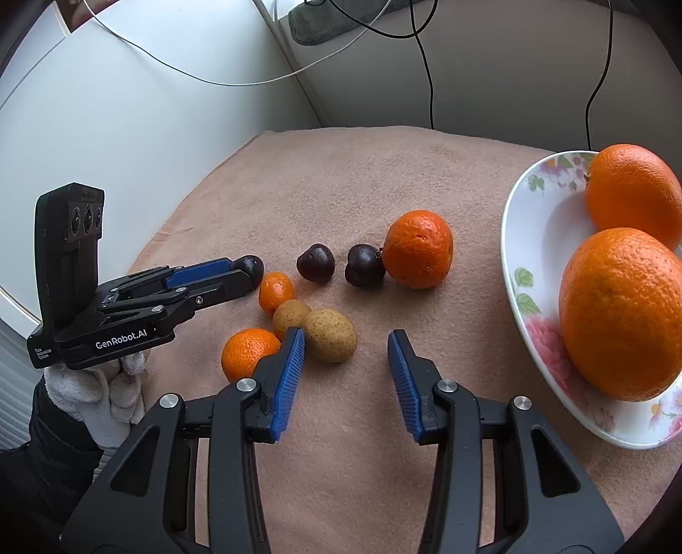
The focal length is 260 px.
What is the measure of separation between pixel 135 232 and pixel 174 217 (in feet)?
0.222

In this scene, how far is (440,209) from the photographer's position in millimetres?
165

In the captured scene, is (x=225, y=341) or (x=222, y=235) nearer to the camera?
(x=225, y=341)

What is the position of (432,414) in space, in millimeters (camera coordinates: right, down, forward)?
(27, 44, 67)

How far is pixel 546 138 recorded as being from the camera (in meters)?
0.242

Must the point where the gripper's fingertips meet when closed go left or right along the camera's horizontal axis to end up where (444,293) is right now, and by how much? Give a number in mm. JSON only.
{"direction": "right", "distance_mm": 54}

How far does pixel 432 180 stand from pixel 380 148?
75mm

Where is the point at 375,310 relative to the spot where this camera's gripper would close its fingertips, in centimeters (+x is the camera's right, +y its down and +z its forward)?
(1.7, -1.3, 1.7)

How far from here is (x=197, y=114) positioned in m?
0.309

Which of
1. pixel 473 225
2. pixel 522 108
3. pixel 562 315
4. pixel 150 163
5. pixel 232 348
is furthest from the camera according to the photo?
pixel 150 163

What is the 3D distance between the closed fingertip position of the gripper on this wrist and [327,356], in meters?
0.012

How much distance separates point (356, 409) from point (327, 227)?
0.132 metres

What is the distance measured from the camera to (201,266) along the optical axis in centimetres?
18.6

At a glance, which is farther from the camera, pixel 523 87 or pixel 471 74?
pixel 471 74

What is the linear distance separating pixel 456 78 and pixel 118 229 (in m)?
0.517

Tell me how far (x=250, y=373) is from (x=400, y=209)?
0.464 ft

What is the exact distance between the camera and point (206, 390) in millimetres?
151

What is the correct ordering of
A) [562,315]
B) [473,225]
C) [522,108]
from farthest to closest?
1. [522,108]
2. [473,225]
3. [562,315]

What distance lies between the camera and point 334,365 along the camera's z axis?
0.135 metres

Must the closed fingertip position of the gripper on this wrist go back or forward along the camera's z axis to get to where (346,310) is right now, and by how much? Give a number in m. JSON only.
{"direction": "forward", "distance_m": 0.023}

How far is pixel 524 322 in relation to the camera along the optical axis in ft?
0.268

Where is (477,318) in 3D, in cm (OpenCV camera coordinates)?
(6.9, 2.6, 12.0)

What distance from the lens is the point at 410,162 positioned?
207 mm

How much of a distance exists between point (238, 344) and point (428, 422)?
99 mm

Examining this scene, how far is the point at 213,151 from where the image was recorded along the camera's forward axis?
359 millimetres

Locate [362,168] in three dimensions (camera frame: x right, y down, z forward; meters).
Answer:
(0.017, -0.089, 0.222)

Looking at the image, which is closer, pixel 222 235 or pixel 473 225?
pixel 473 225
